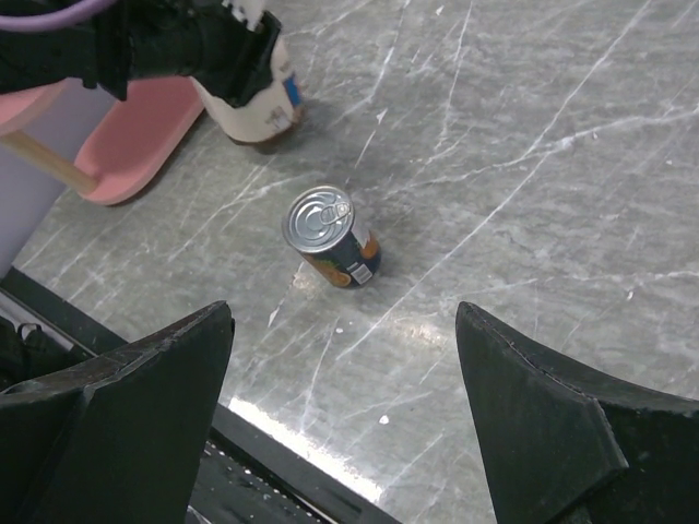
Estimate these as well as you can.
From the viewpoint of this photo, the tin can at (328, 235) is 0.405 meters away.
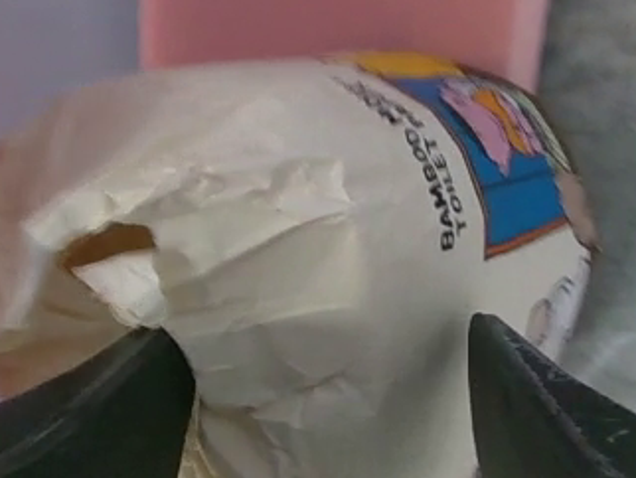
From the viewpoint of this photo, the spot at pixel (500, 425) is 0.111 meters away.
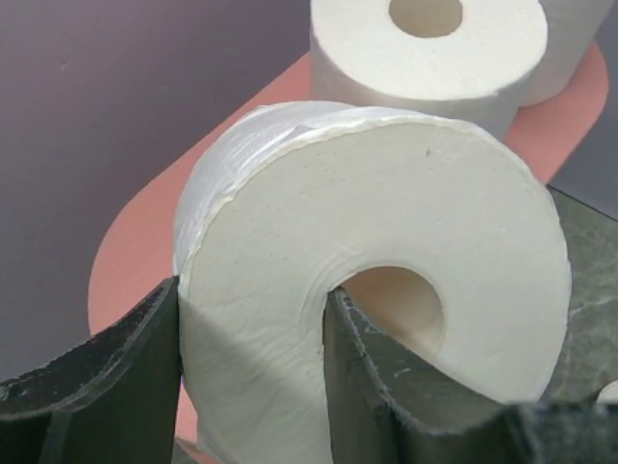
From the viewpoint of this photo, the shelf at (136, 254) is 0.294 meters away.
